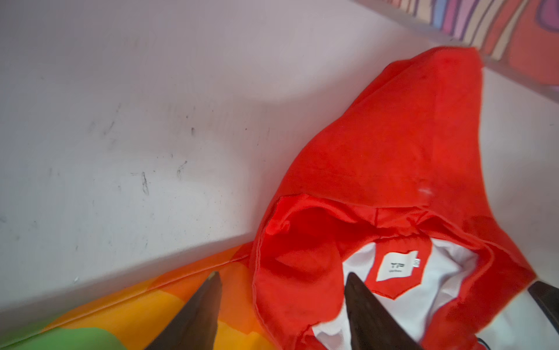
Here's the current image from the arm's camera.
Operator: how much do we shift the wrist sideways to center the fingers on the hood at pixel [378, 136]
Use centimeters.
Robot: Right by 8.0 cm
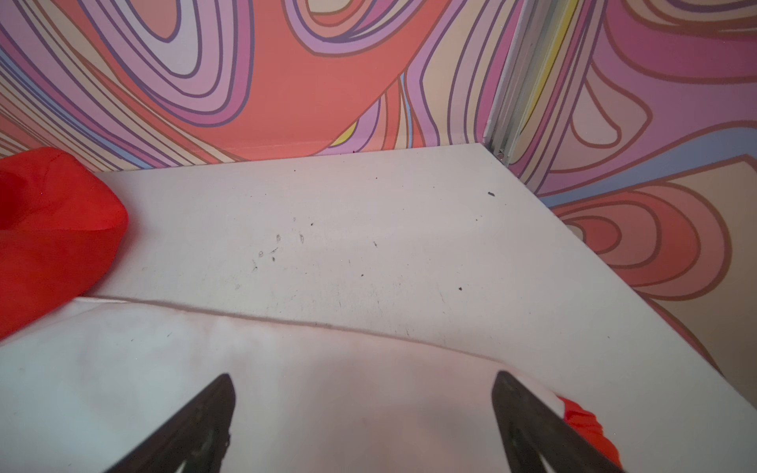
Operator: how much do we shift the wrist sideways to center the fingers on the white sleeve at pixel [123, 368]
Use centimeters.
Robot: Left by 16.0 cm
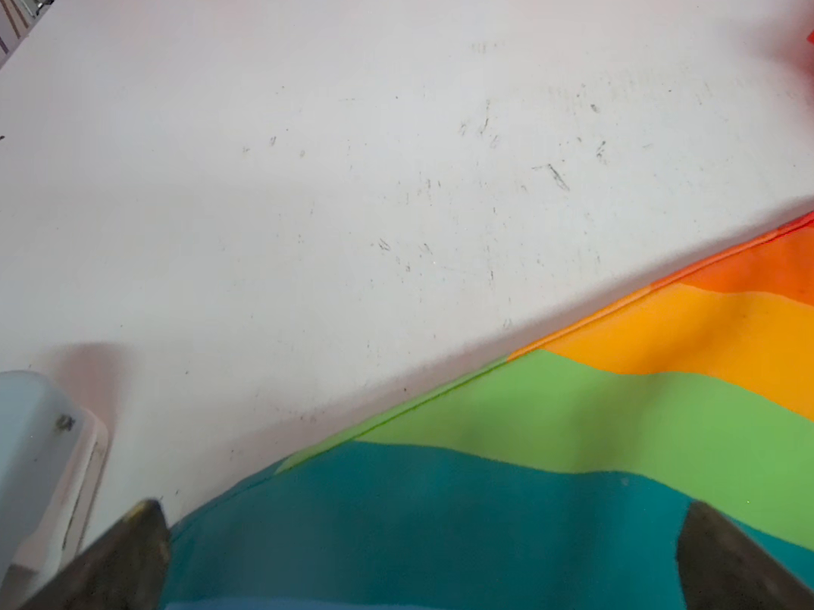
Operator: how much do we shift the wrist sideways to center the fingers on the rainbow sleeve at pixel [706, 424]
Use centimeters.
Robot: Right by 8.5 cm
